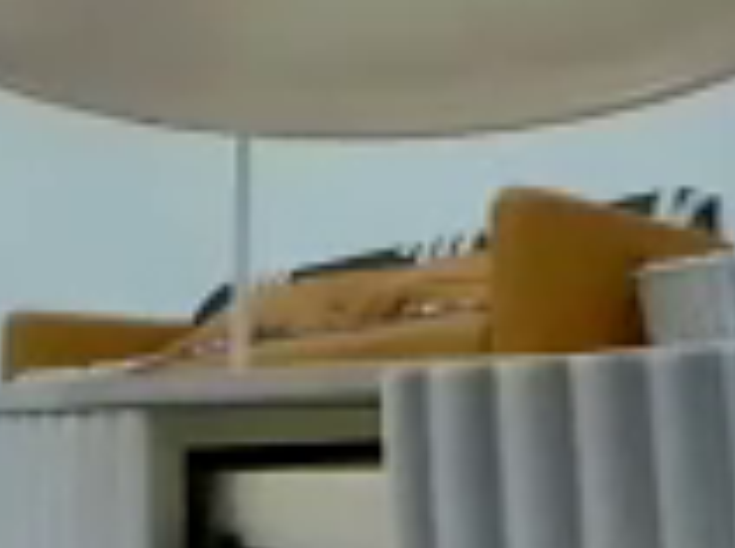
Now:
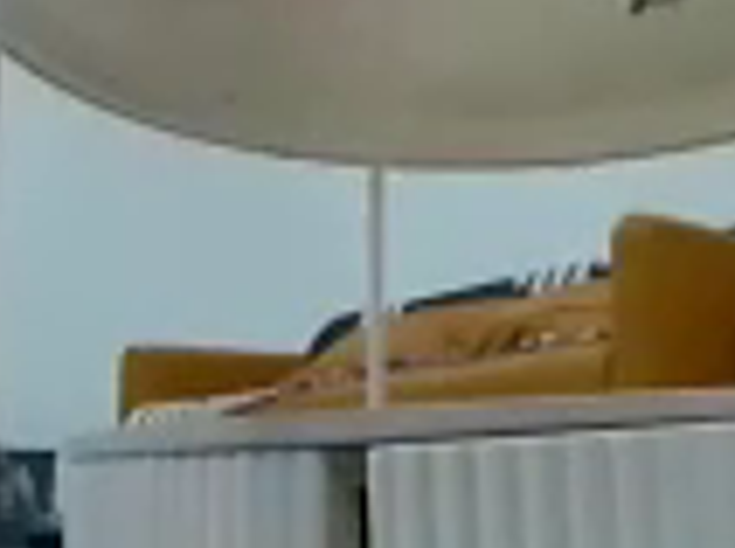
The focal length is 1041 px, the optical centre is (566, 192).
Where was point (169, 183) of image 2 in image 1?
[56, 147]
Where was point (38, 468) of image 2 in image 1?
out of view
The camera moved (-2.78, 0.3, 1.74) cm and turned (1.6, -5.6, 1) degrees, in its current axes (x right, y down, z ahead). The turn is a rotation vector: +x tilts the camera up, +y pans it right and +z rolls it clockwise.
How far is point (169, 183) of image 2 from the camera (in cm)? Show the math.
Match in image 1: (56, 147)
Lens distortion: too large to triangulate
Depth ~ 375.7 cm
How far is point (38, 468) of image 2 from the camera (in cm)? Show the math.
Match in image 1: out of view, so can't triangulate
Depth ~ 296.2 cm
